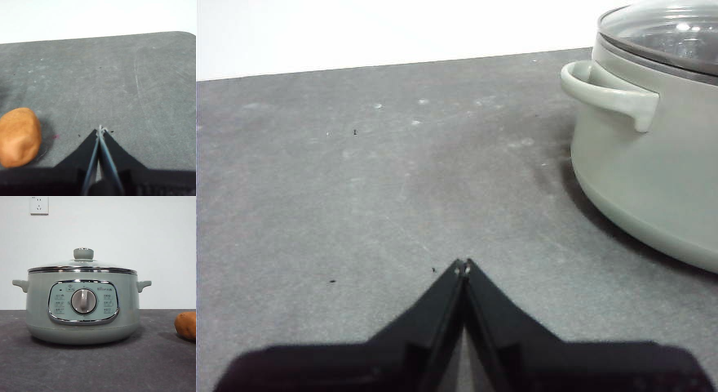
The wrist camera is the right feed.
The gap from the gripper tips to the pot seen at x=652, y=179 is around 0.163 m.
